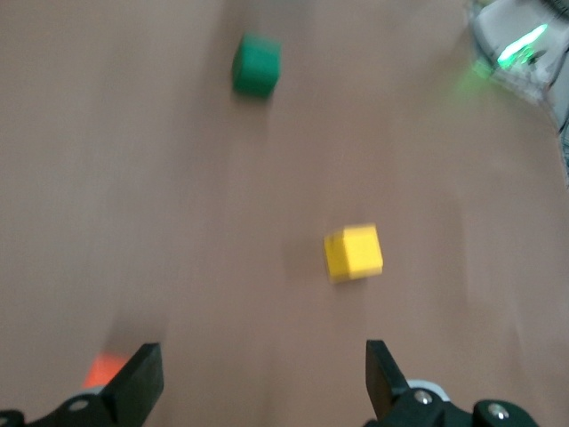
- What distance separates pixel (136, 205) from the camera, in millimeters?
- 364 millimeters.
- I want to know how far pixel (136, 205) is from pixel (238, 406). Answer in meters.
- 0.236 meters.
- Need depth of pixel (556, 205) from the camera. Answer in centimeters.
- 68.9 centimeters.
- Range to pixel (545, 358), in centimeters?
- 55.9 centimeters.
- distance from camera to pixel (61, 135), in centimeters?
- 35.1 centimeters.
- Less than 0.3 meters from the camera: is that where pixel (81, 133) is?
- No.
